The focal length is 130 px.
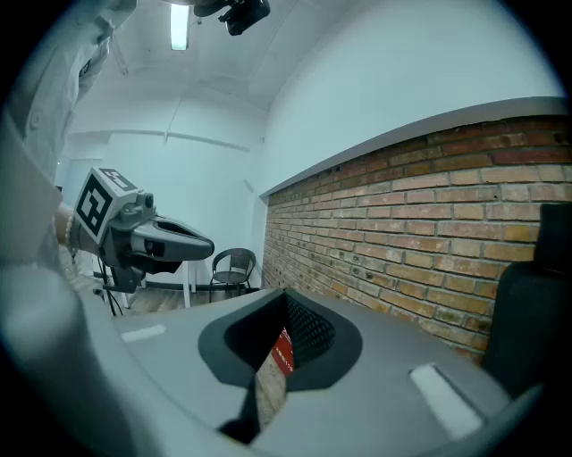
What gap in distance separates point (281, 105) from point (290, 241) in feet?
5.67

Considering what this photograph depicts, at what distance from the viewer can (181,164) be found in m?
1.43

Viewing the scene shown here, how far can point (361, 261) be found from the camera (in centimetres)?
59.5

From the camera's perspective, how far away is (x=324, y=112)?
0.70 meters

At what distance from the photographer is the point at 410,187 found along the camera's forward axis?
0.42m

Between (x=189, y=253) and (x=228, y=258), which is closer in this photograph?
(x=189, y=253)

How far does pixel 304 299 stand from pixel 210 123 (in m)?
2.38

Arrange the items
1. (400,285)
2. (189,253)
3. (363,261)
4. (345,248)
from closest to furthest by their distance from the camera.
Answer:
(189,253), (400,285), (363,261), (345,248)

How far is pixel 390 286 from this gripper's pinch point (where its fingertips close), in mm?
595

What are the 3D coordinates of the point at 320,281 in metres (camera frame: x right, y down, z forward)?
(0.218, 0.383, 0.828)

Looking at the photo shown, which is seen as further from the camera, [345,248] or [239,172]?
[239,172]

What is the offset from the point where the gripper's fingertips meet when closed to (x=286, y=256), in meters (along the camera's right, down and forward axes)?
(0.001, 0.267, 1.158)

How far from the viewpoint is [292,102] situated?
1159 mm

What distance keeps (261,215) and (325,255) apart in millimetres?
1244

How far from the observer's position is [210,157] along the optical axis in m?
1.59

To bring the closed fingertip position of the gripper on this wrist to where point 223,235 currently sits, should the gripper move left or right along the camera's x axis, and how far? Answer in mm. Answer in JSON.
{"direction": "left", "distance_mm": 837}

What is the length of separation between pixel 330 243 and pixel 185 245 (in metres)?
0.77

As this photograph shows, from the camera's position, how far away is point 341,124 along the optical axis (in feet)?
1.89

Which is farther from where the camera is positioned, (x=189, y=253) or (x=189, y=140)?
(x=189, y=140)

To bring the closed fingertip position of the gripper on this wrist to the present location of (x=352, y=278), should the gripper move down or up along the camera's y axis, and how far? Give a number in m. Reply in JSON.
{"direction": "down", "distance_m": 0.229}

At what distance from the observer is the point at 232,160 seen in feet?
5.69

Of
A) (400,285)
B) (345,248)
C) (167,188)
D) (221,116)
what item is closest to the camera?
(400,285)

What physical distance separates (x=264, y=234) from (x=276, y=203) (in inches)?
20.46

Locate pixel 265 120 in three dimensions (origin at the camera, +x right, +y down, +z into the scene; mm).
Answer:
(-357, -1730, 1943)

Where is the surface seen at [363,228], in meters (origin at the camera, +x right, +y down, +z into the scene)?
(0.374, 0.024, 0.610)

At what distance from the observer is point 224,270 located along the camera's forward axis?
168.0 cm

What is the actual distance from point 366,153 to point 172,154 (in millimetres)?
2153
